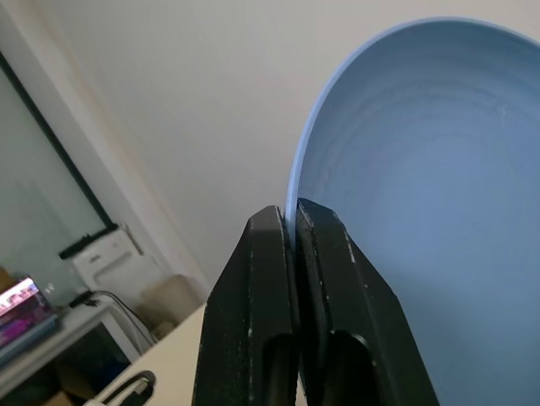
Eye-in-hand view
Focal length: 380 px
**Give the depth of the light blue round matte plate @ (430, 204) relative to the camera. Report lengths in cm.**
14.0

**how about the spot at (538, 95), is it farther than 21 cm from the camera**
No

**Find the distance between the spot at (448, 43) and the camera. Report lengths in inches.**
5.5

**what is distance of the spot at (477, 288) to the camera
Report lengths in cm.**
13.4

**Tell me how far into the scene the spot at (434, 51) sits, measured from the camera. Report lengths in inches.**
5.5

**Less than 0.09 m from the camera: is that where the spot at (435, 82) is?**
No

